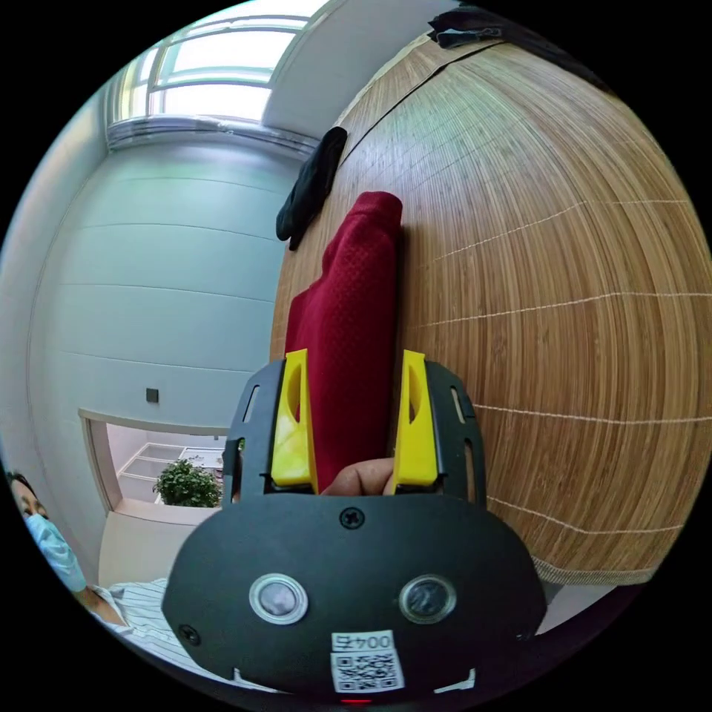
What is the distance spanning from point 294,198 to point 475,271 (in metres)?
0.951

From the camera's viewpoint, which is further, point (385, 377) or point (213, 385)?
point (213, 385)

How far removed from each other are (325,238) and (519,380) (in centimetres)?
62.5

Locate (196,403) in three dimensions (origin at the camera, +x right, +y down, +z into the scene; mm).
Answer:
(-1335, 355, 1403)

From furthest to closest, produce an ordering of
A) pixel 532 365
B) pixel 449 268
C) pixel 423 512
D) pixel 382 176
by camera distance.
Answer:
pixel 382 176, pixel 449 268, pixel 532 365, pixel 423 512

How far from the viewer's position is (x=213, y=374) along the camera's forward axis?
1.497 meters

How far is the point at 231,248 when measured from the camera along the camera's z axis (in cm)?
156.2

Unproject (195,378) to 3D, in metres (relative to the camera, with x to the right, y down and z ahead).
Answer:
(-1.340, 0.149, 1.408)

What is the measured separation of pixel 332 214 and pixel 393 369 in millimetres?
561

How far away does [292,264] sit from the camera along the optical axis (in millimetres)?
940

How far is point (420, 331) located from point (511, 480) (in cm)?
18.6

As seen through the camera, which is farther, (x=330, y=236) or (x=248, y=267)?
(x=248, y=267)

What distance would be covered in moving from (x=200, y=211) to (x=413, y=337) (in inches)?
94.92

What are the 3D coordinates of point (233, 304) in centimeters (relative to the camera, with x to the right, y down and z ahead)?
(-108.4, -49.6, 159.2)

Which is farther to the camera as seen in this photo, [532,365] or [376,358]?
[376,358]

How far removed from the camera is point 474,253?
17.6cm

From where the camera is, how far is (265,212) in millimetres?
1715

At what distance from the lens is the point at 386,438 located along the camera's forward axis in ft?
0.799

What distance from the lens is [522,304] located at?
0.449 ft

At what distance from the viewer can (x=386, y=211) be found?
0.745 ft

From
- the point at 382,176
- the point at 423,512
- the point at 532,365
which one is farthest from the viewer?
the point at 382,176

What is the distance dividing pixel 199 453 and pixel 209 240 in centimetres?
427.4

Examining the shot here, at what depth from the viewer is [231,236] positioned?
1.548 metres
